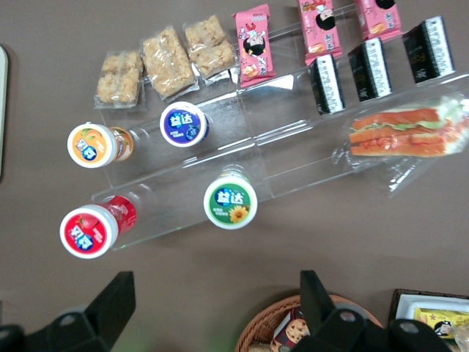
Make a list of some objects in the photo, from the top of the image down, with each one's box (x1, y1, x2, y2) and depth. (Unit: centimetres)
1. pink snack package: [298, 0, 342, 66], 42.8 cm
2. pink snack package: [355, 0, 402, 40], 42.6 cm
3. pink snack package: [233, 4, 276, 87], 43.5 cm
4. clear plastic tray: [92, 5, 469, 249], 50.8 cm
5. packaged sandwich: [185, 15, 236, 79], 45.4 cm
6. black snack package: [403, 16, 454, 83], 36.0 cm
7. packaged sandwich: [141, 26, 199, 99], 45.8 cm
8. black snack package: [348, 37, 392, 101], 36.0 cm
9. packaged sandwich: [95, 51, 143, 109], 45.2 cm
10. black snack package: [309, 54, 344, 115], 36.2 cm
11. packaged sandwich: [349, 95, 469, 158], 25.8 cm
12. brown wicker basket: [235, 295, 382, 352], 51.9 cm
13. yellow snack package: [413, 308, 469, 340], 50.6 cm

